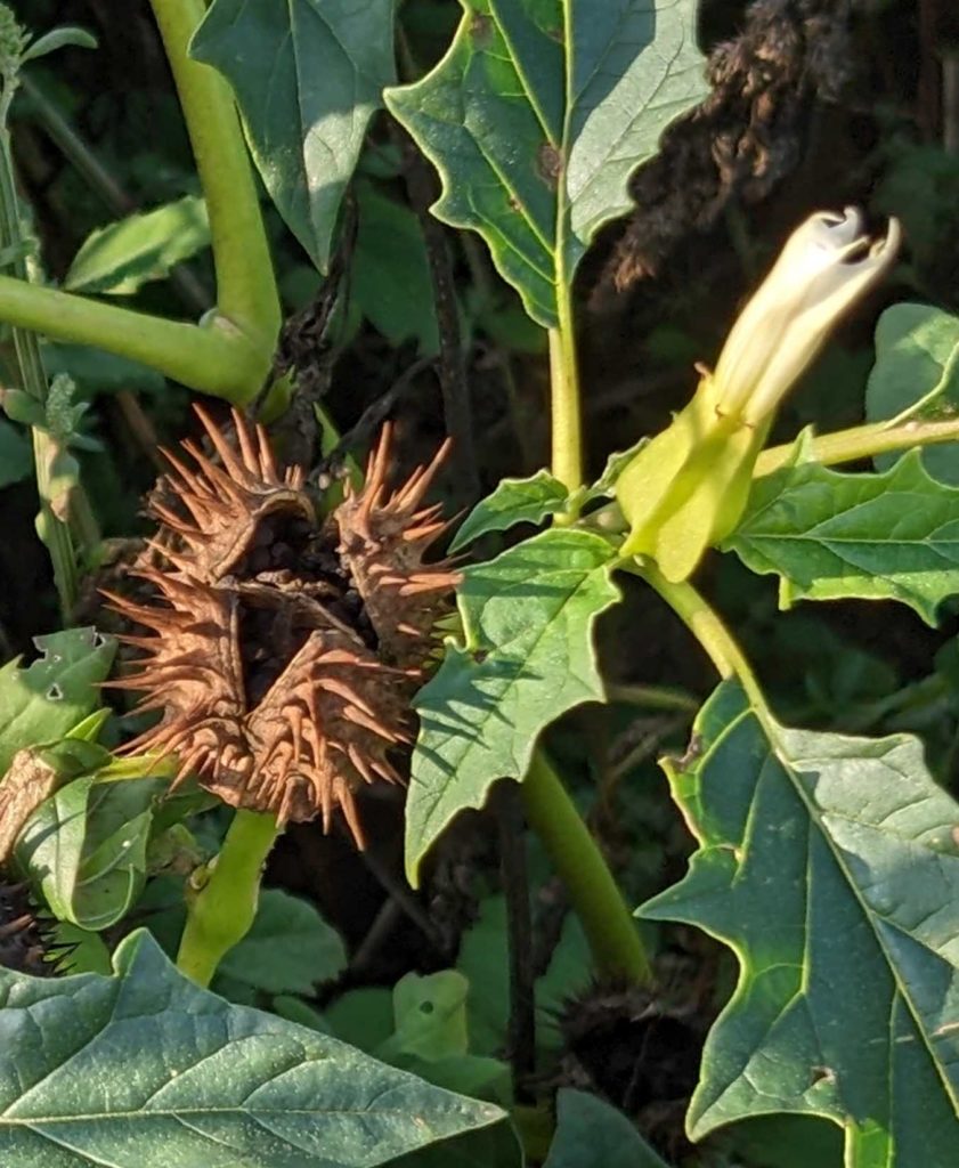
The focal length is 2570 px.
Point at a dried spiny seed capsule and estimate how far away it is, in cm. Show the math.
Location: (285, 630)
Opposite edges: (260, 430), (282, 819)
Apparent size = sqrt((282 - 260)^2 + (819 - 430)^2) = 390 px
True size ≈ 4.8 cm
Distance from the camera = focal length * true size / apparent size = 2570 * 4.8 / 390 = 31.6 cm
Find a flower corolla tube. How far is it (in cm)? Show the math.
Location: (746, 394)
Opposite edges: (643, 554), (858, 211)
Apparent size = sqrt((858 - 643)^2 + (554 - 211)^2) = 405 px
True size ≈ 4.7 cm
Distance from the camera = focal length * true size / apparent size = 2570 * 4.7 / 405 = 29.8 cm
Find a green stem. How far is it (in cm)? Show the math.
Location: (584, 874)
Opposite edges: (533, 757), (638, 981)
Apparent size = sqrt((638 - 533)^2 + (981 - 757)^2) = 247 px
True size ≈ 3.5 cm
Distance from the camera = focal length * true size / apparent size = 2570 * 3.5 / 247 = 36.4 cm
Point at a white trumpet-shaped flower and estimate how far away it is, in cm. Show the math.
Location: (798, 310)
Opposite edges: (721, 414), (861, 215)
Apparent size = sqrt((861 - 721)^2 + (414 - 215)^2) = 243 px
True size ≈ 2.7 cm
Distance from the camera = focal length * true size / apparent size = 2570 * 2.7 / 243 = 28.6 cm
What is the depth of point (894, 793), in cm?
31.2
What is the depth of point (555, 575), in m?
0.31
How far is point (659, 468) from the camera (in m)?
0.31
